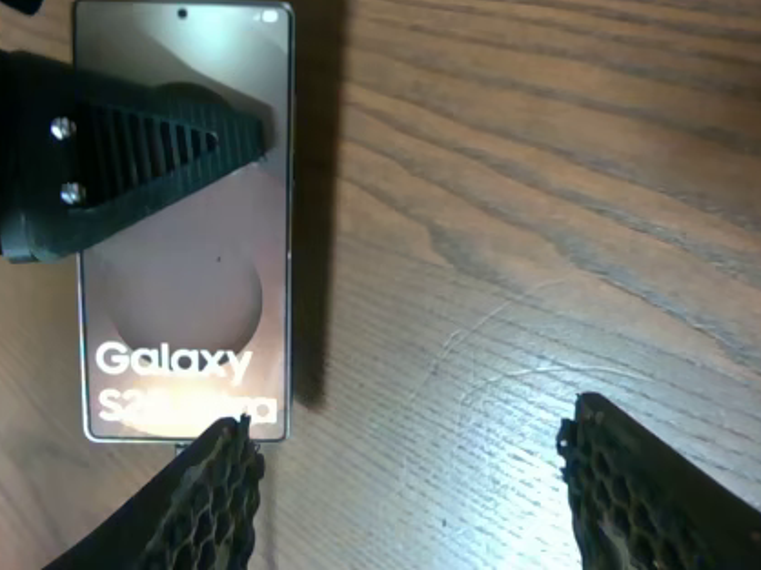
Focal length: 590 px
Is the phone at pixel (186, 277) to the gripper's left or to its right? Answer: Left
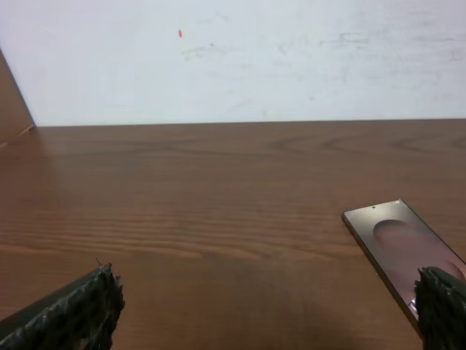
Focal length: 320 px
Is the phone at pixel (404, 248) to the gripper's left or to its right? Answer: Right
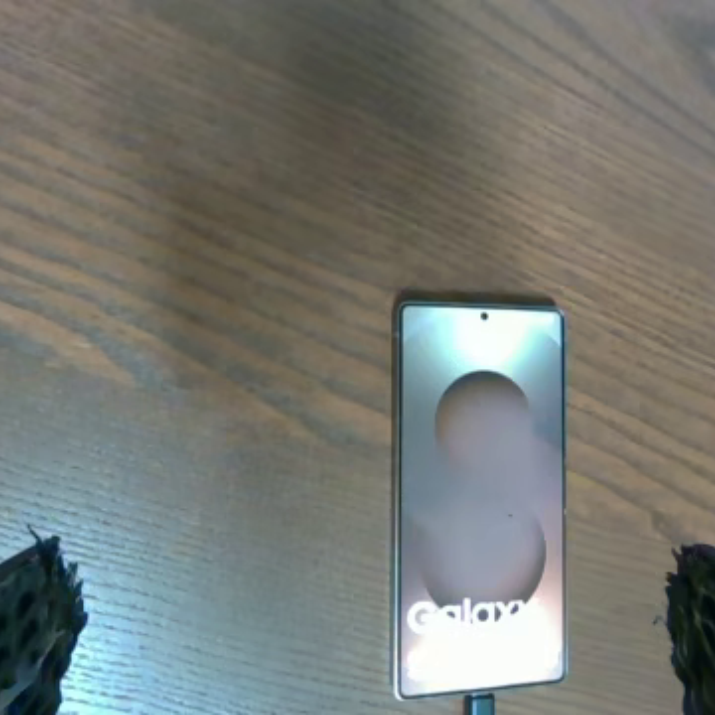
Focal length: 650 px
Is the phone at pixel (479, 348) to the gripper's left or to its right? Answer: Right
